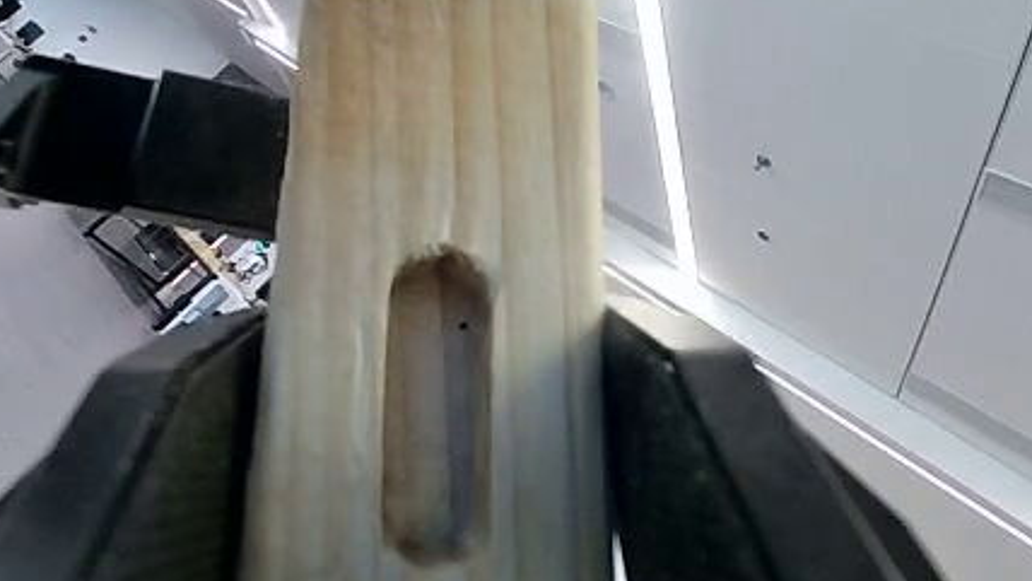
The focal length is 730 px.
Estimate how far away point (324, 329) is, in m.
0.081
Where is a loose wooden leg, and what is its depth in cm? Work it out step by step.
Pixel: (449, 329)
Endpoints: (273, 306), (596, 306)
Apparent span = 596 - 273 = 323 px
Physical span ≈ 3.7 cm
Distance = focal length * physical span / apparent span = 730 * 3.7 / 323 = 8.4 cm
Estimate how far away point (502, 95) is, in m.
0.094
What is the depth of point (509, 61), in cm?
9.5
